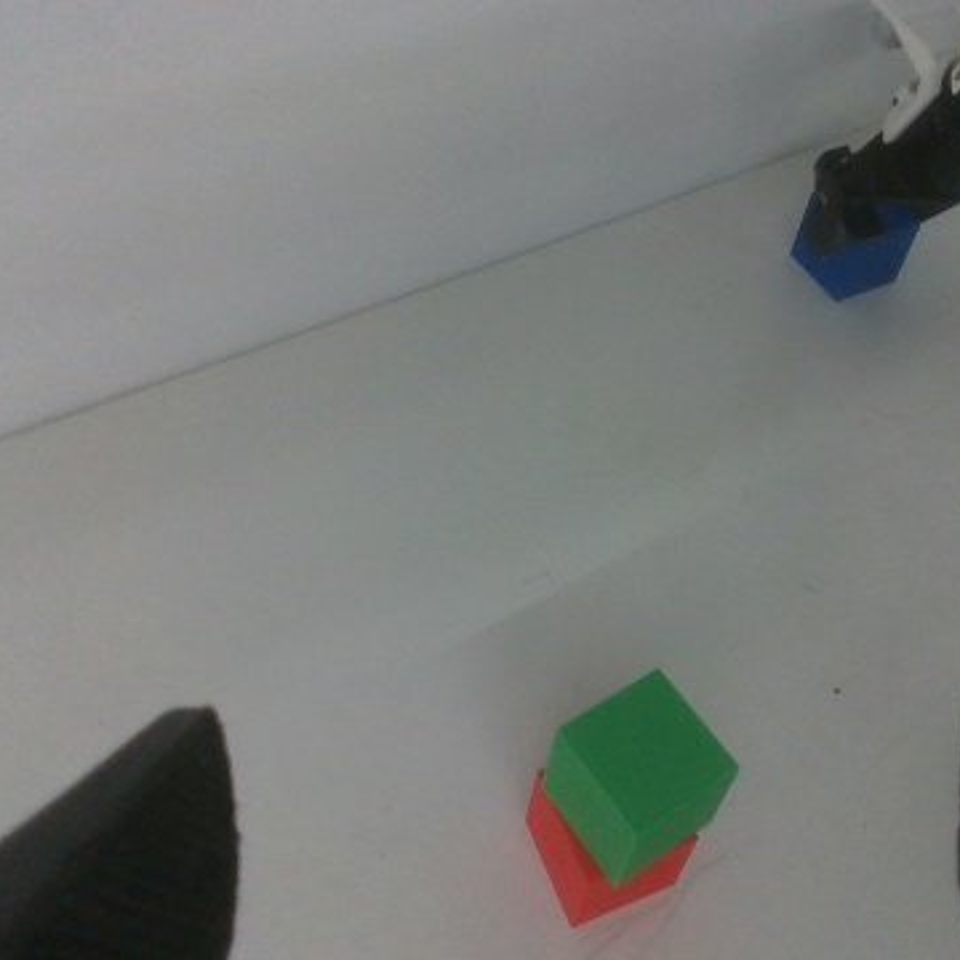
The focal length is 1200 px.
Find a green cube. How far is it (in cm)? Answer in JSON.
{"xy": [641, 769], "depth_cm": 43.6}
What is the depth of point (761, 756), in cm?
57.6
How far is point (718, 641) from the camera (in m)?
0.618
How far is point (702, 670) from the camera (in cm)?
60.6
